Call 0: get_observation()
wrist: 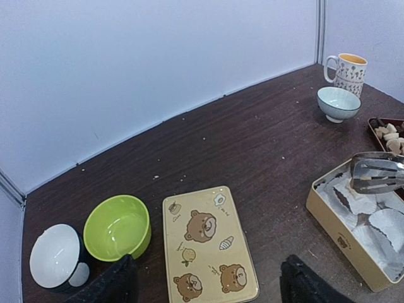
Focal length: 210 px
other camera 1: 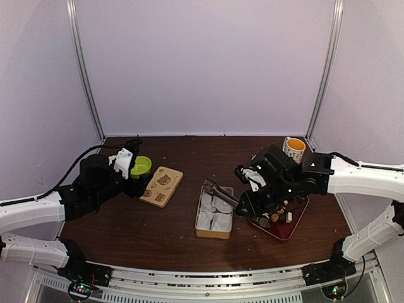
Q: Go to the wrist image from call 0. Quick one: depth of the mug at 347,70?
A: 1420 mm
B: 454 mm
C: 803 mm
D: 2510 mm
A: B: 454 mm
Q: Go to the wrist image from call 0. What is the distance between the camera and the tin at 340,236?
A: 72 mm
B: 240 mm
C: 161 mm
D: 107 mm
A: B: 240 mm
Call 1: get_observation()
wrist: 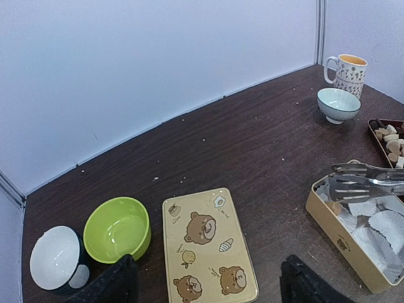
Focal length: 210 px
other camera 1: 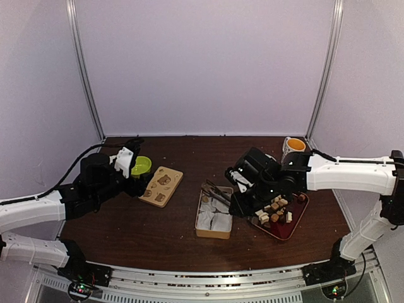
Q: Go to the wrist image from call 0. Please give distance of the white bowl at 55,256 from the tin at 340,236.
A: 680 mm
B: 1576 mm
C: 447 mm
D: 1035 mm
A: C: 447 mm
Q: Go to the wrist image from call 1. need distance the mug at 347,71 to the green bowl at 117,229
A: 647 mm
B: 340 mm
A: A: 647 mm
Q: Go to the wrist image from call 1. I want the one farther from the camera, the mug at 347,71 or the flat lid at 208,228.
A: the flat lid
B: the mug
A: B: the mug
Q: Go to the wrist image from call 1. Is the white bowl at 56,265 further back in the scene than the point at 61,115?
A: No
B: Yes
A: A: No
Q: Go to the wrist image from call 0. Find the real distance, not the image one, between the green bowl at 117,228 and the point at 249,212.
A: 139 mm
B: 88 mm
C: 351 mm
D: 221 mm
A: D: 221 mm
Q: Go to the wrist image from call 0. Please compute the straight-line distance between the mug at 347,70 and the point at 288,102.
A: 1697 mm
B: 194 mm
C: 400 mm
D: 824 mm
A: B: 194 mm
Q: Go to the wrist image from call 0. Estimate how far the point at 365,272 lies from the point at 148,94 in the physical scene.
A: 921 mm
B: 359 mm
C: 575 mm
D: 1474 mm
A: C: 575 mm
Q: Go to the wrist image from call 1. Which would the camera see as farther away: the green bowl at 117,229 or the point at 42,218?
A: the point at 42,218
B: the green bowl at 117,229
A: A: the point at 42,218
